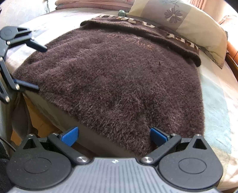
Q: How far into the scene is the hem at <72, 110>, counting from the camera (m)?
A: 0.162 m.
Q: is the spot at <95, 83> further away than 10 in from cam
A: No.
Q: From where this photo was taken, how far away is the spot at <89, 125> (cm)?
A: 15.1 cm.
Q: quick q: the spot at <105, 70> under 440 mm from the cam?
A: Yes.
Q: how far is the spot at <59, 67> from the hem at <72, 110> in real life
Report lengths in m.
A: 0.113 m.
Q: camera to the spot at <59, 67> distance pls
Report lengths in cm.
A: 20.6 cm.
